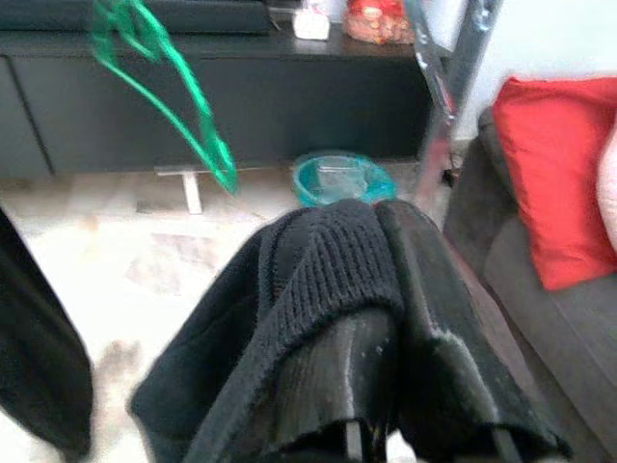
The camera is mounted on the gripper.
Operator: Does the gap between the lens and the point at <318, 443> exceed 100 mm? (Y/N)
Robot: N
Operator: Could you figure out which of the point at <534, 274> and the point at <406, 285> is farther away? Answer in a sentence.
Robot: Of the point at <534, 274> and the point at <406, 285>, the one sitting further away is the point at <534, 274>.
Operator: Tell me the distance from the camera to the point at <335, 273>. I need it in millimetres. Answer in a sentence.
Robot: The estimated depth of the point at <335, 273> from the camera is 62 mm.
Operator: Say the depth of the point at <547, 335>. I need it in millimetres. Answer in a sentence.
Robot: The depth of the point at <547, 335> is 677 mm.
